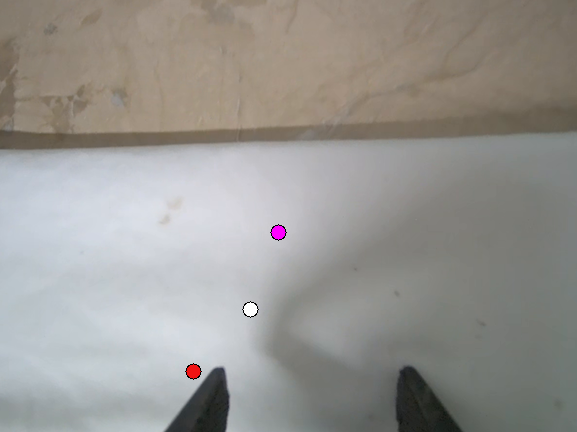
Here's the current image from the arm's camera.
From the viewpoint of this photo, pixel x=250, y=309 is 12.1cm away.
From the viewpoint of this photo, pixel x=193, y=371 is 12.6cm away.
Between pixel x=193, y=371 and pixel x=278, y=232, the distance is 5.8cm.
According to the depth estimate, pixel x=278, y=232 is 12.0cm from the camera.
